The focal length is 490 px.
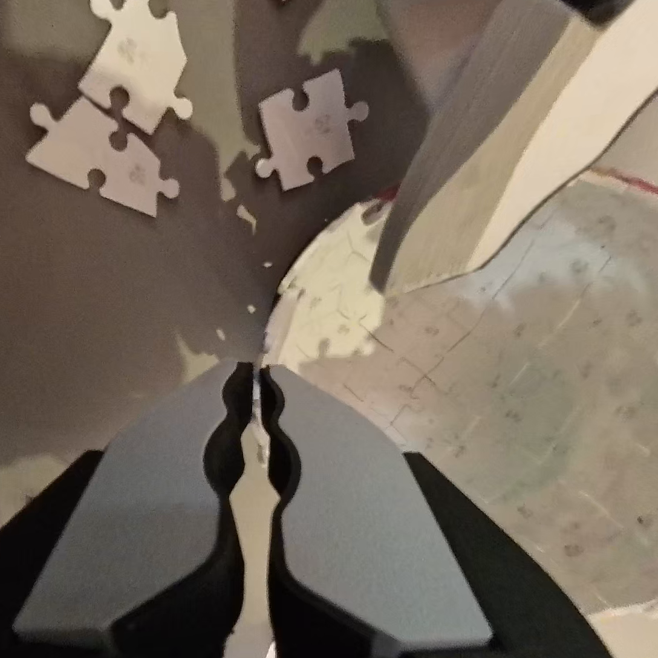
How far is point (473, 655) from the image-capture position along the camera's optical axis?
0.059 metres

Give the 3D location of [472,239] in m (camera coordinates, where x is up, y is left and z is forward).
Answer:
(0.015, -0.025, 0.098)

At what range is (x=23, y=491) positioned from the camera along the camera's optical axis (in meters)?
0.186

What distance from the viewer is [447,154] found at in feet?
0.301

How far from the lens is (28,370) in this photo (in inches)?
6.70

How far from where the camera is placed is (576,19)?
0.075m

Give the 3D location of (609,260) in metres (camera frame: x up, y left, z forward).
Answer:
(0.012, -0.058, 0.117)

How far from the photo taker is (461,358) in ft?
0.502

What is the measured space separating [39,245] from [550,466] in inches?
6.69

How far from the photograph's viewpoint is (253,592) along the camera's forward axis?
9.97 inches

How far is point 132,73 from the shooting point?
150mm

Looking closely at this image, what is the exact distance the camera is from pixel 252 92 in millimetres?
165

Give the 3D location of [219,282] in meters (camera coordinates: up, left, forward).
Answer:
(0.015, 0.042, 0.183)
